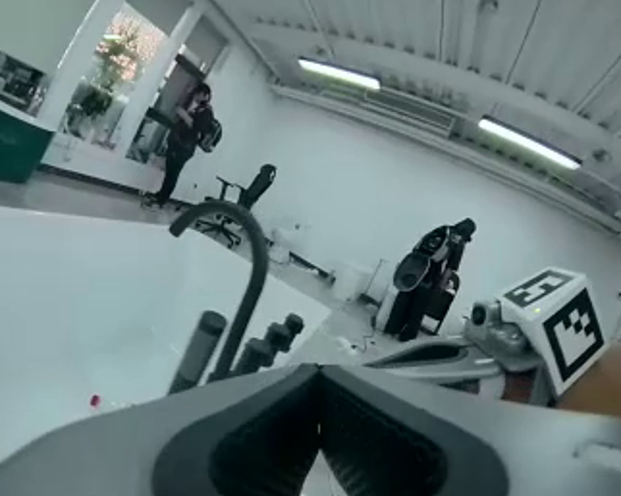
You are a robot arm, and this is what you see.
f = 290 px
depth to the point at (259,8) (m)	2.8
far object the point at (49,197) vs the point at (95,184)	point at (95,184)
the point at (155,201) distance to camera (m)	3.2
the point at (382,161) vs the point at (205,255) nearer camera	point at (205,255)
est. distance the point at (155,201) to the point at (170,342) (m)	2.7
